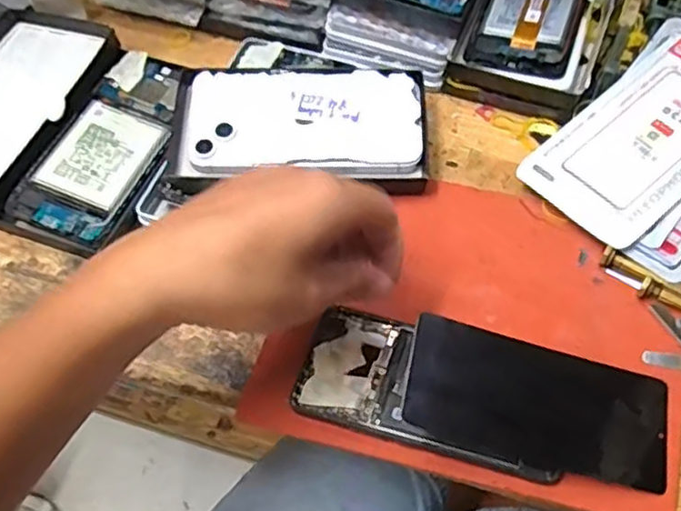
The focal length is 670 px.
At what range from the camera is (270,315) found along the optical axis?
305mm

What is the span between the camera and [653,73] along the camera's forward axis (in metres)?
0.483

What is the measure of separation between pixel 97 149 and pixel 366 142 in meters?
0.189

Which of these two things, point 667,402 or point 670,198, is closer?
point 667,402

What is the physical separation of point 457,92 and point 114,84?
254 mm

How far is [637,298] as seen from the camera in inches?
16.15

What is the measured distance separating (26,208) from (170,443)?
2.325 ft

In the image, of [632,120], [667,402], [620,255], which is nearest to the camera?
[667,402]

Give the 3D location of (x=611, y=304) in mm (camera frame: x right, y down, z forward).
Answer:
(172, 32, 411)

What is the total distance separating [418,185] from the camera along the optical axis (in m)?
0.464

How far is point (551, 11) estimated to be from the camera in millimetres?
504

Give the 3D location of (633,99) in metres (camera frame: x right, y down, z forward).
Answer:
(0.205, -0.106, 0.474)

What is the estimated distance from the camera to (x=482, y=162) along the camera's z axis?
1.603 feet

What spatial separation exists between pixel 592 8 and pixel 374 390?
13.22 inches

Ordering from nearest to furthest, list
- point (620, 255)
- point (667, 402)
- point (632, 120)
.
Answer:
point (667, 402), point (620, 255), point (632, 120)

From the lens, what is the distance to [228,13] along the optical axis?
55.9cm

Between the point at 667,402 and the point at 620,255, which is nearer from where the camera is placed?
the point at 667,402

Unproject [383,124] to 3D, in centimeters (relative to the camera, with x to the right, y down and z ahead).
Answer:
(3.1, -8.7, 47.9)

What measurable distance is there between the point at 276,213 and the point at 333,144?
183 mm

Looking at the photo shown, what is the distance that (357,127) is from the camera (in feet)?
1.579

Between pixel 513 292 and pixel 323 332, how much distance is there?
12.4 cm

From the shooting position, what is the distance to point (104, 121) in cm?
51.2

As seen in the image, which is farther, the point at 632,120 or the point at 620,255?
the point at 632,120
